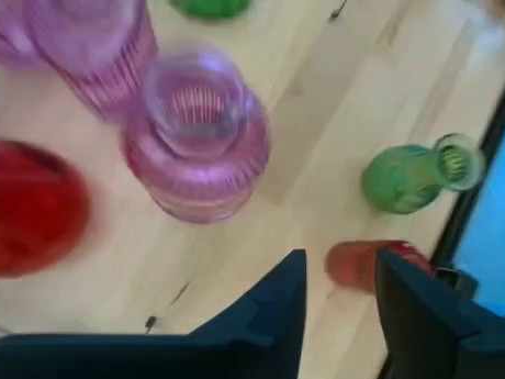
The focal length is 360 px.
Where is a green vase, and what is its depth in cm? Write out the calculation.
Pixel: (406, 176)
Edge pixels: (410, 145), (433, 199)
Size in pixels = √((433 − 410)² + (199 − 145)²) = 59 px
True size ≈ 5.8 cm
Distance = focal length × true size ÷ size in pixels = 360 × 5.8 ÷ 59 = 35.4 cm
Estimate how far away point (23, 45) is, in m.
0.18
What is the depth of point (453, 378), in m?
0.06
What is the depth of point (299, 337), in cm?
8.6
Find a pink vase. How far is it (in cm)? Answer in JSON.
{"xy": [197, 147], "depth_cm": 13.5}
